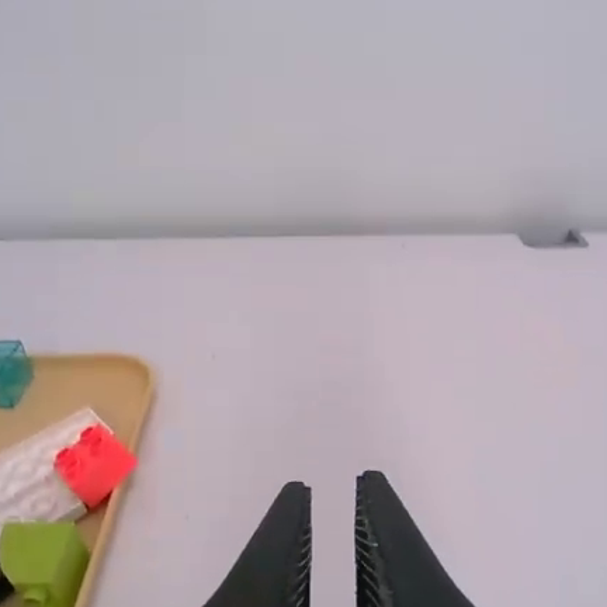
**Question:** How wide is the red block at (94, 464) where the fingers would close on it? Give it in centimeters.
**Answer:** roughly 3.5 centimeters

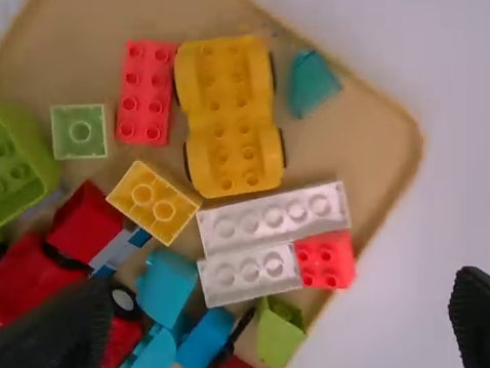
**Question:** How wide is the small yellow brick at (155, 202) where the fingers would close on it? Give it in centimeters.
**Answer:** roughly 5.0 centimeters

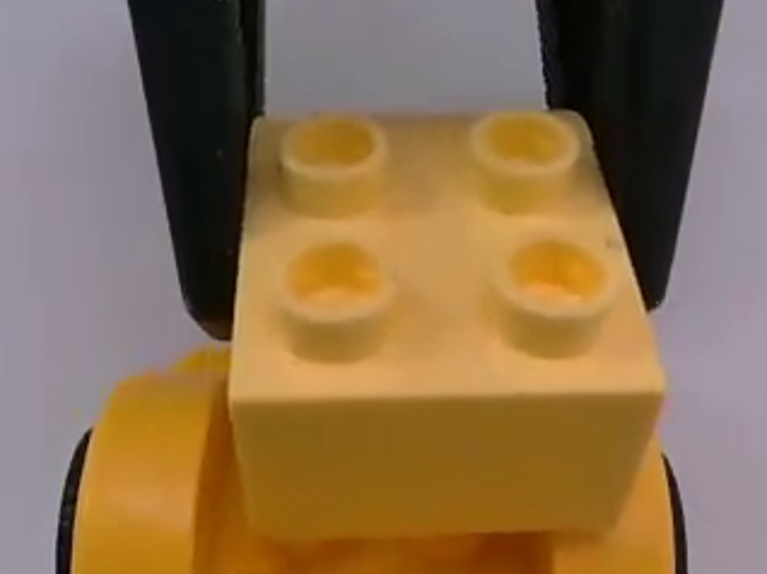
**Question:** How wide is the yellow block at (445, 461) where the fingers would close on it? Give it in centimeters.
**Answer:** roughly 3.1 centimeters

